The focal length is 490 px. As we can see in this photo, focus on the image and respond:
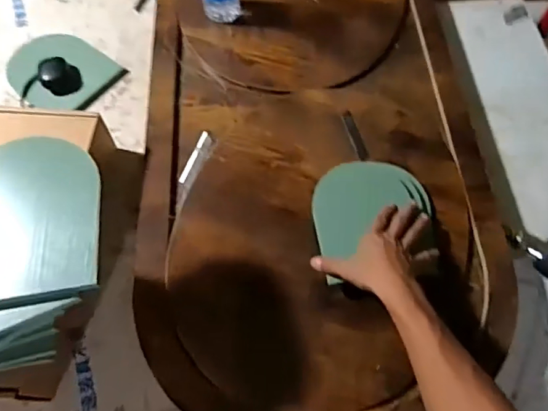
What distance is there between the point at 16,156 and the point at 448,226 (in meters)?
0.605

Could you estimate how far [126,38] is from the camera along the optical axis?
93.1 cm

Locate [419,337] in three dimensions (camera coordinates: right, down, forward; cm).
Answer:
(15.6, 14.0, 52.8)

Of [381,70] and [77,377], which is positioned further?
[381,70]

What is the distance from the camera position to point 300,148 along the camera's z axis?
814mm

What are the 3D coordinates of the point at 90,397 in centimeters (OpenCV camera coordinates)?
(-23.6, 24.5, 69.0)

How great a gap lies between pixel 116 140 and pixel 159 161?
0.348 ft

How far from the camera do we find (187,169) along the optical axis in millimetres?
809

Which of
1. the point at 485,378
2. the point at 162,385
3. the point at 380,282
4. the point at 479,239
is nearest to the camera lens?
the point at 485,378

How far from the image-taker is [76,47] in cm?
89.1

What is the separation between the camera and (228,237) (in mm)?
754

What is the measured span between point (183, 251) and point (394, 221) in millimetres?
311

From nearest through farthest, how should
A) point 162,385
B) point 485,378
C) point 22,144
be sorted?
point 485,378 < point 22,144 < point 162,385

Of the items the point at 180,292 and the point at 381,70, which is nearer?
the point at 180,292

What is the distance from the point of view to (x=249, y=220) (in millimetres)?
768

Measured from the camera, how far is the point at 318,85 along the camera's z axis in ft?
2.869

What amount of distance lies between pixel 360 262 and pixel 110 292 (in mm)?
373

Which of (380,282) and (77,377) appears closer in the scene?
(380,282)

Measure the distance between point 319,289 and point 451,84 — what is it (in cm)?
46.4

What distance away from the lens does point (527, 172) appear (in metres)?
0.867

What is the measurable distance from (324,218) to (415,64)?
39.4 centimetres

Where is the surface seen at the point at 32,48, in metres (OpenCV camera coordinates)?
(-0.425, -0.281, 0.879)

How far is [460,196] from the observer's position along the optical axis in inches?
30.77
